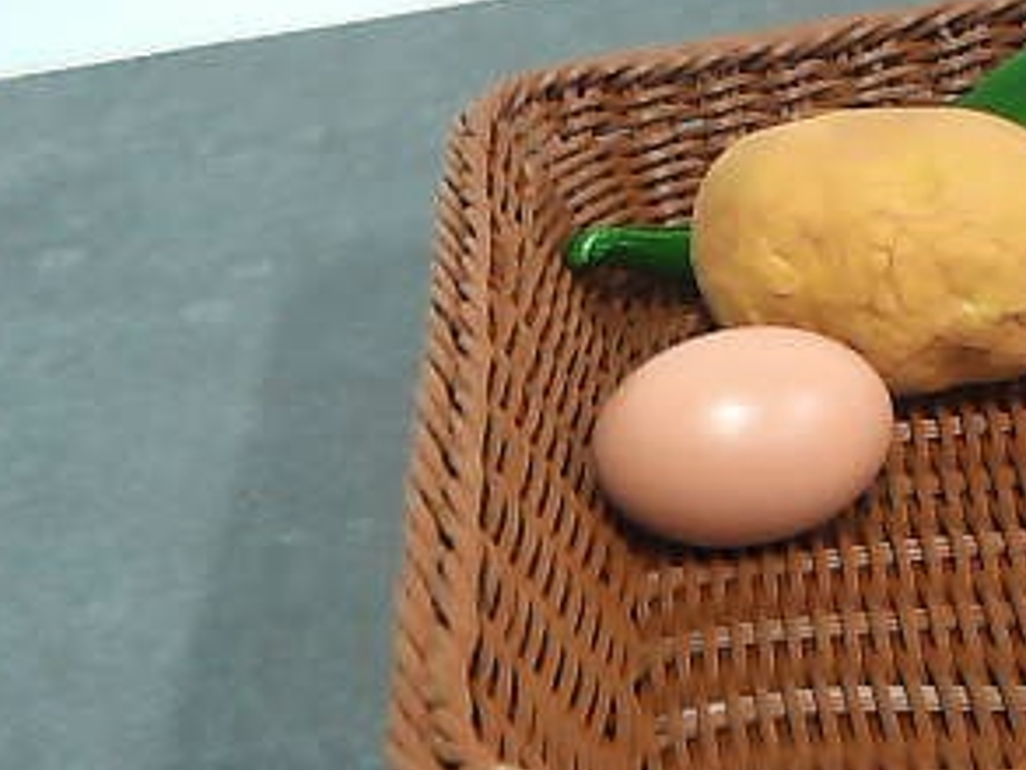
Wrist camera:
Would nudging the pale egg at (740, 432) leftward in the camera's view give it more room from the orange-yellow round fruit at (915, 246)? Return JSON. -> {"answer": "yes"}
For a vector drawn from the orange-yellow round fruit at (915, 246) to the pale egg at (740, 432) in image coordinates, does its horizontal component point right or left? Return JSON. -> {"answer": "left"}
